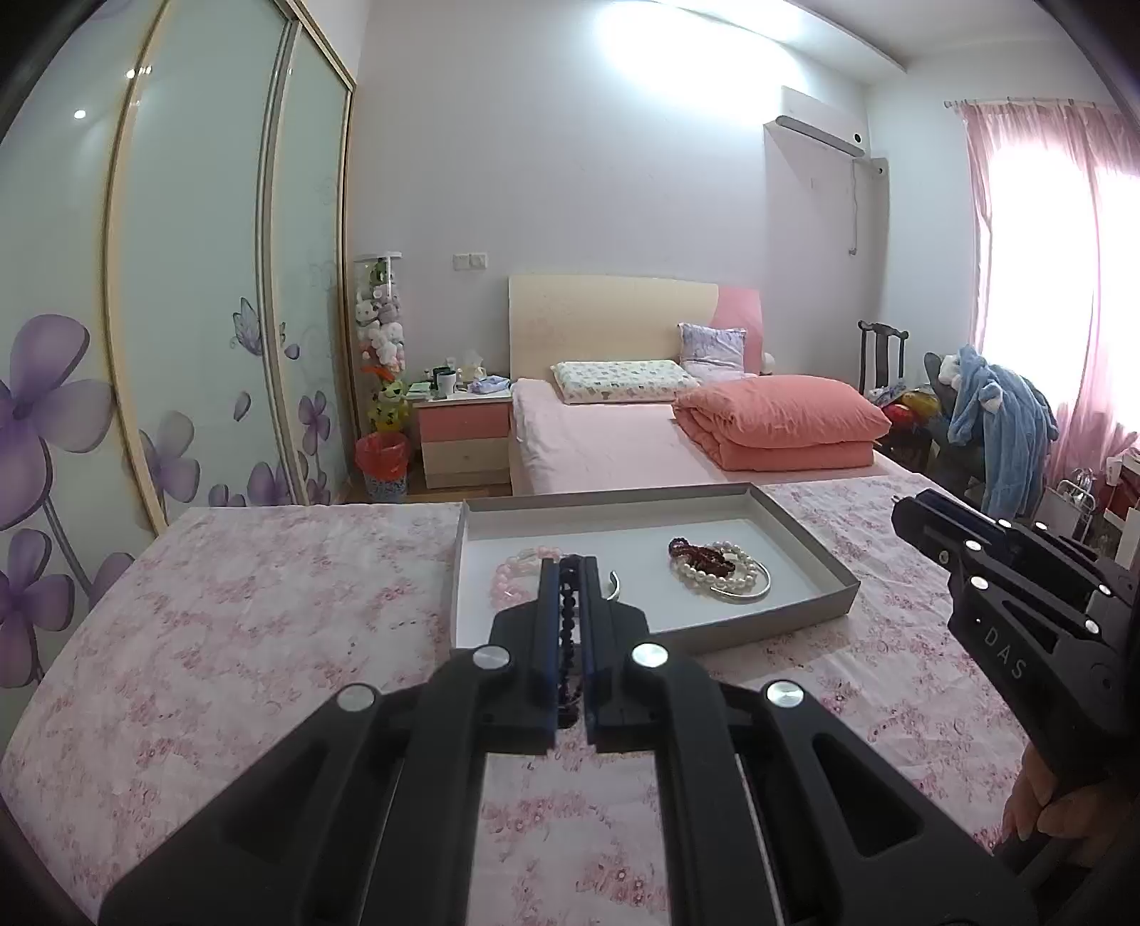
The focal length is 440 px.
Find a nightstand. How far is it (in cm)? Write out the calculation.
Location: (464, 432)
Endpoints: (461, 392), (467, 486)
Apparent size = √((467 - 461)² + (486 - 392)²) = 94 px
Physical size ≈ 47.5 cm
Depth = focal length × physical size / apparent size = 440 × 47.5 / 94 = 222.3 cm
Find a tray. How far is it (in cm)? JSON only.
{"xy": [627, 528], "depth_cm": 45.7}
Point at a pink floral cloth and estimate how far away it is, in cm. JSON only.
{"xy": [247, 615], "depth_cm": 29.4}
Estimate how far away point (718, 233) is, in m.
2.240
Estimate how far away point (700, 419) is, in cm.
160.6
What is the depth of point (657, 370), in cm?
214.8
